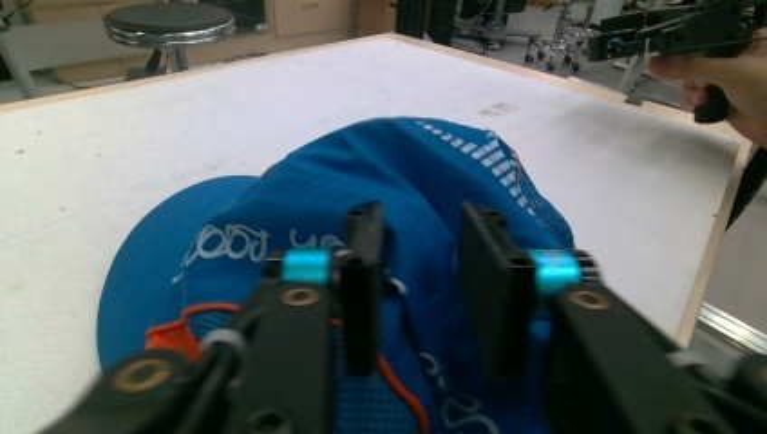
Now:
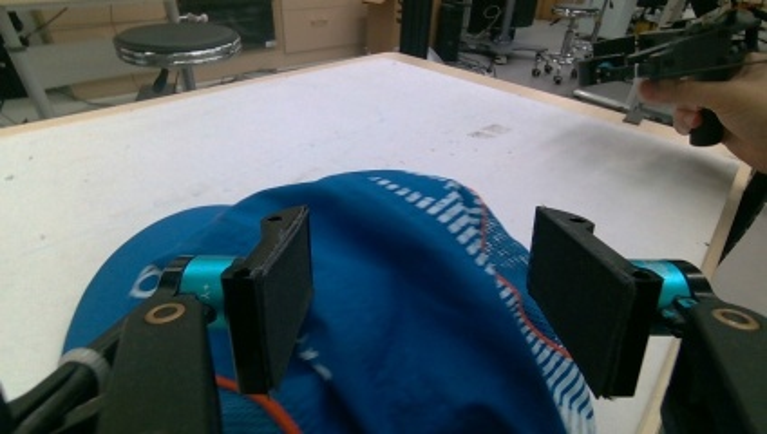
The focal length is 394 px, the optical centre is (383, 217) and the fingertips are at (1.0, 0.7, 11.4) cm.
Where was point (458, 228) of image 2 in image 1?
[500, 173]
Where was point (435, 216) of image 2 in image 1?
[480, 160]
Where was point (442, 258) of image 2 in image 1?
[489, 200]
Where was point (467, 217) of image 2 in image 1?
[507, 164]
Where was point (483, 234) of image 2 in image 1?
[519, 182]
